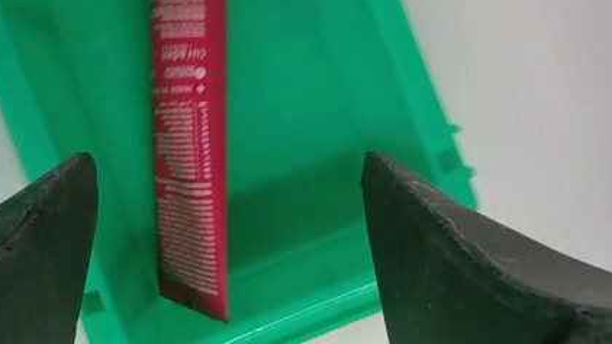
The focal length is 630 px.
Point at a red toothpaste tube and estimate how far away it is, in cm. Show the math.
Position in the image: (189, 105)
Edge pixels: (153, 114), (225, 114)
Size in pixels = 225 - 153 = 72 px
Real size: about 2.7 cm
Distance from the camera = focal length * real size / size in pixels = 630 * 2.7 / 72 = 23.6 cm
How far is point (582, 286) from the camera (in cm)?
7.1
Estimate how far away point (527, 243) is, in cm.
9.2
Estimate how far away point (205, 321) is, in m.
0.220
